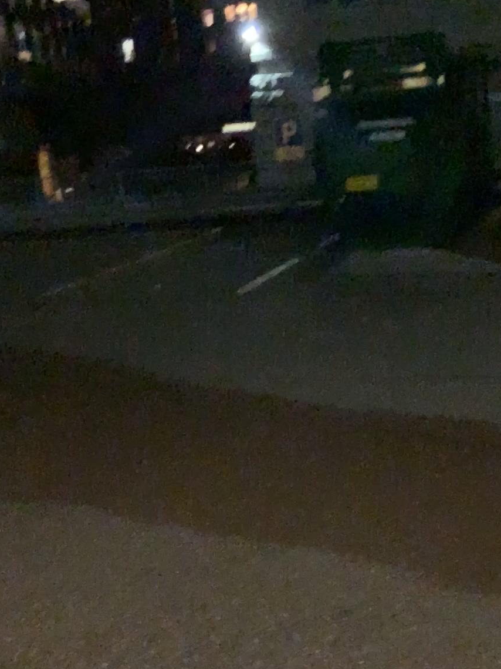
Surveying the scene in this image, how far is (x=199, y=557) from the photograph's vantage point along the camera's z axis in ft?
12.1

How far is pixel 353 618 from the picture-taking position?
309cm

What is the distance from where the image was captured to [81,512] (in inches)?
169

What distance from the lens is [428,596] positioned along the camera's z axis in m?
3.22

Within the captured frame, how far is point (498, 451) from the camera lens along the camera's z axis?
4756mm

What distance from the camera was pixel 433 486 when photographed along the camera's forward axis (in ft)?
14.2

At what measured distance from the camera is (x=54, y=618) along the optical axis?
325 cm

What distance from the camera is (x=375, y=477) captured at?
449cm

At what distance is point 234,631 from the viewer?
3058 mm
